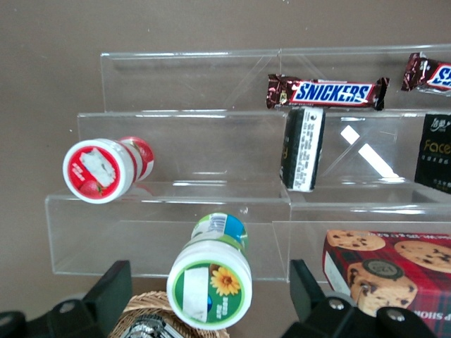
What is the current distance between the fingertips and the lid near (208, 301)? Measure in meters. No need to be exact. About 0.03 meters.
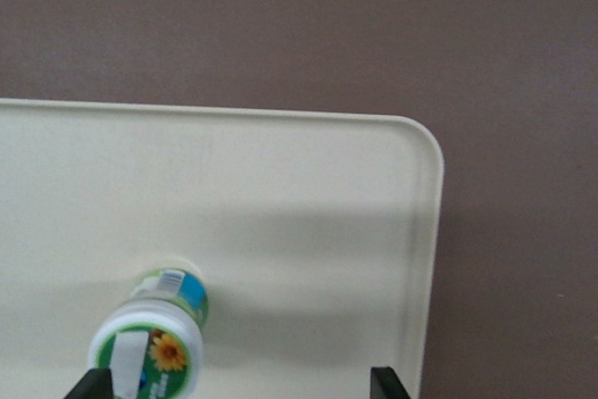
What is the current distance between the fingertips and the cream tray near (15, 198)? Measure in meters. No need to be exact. About 0.21 meters.
